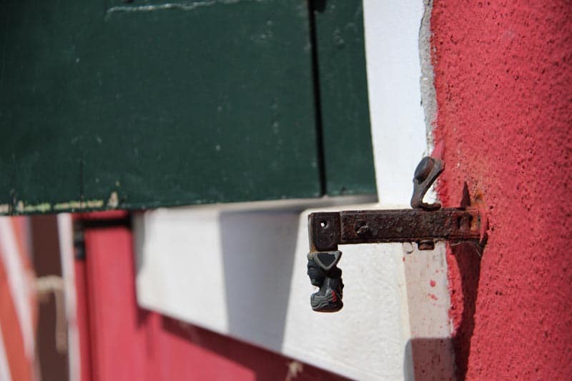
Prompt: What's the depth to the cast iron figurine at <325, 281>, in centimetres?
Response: I'd estimate 88.6 centimetres.

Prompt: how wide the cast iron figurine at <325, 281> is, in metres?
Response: 0.025 metres wide.

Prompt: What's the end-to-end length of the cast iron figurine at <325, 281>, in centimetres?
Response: It comes to about 4.8 centimetres.

